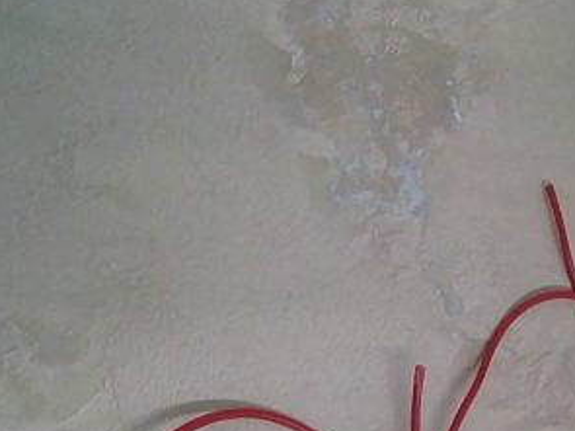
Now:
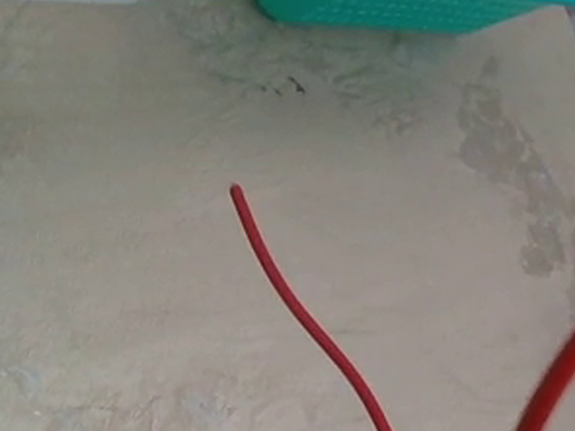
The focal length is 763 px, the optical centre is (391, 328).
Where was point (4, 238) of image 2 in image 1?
[461, 168]
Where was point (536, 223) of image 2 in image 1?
out of view
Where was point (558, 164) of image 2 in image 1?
out of view
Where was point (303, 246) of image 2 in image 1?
out of view
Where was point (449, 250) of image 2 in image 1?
out of view
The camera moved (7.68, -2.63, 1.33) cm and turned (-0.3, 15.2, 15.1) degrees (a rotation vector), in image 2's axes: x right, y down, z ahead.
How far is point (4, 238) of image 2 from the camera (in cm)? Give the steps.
Match in image 1: (461, 168)
Lens distortion: small
With the camera's turn undone = (461, 168) rotated by (0.3, -15.2, -15.1) degrees = (213, 175)
Disparity in x = 213 − 4 = 209 px
Pixels from centre = 213 − 391 = -178 px
Depth = (focal length × move right − pixels from centre × move ahead) ÷ disparity = (763 × 7.68 − (-178) × 1.33) ÷ 209 = (5859.84 − (-236.74)) ÷ 209 = 6096.58 ÷ 209 = 29.2 cm
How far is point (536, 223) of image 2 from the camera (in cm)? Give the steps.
Match in image 1: out of view, so can't triangulate
Estimated depth ≈ 54.6 cm
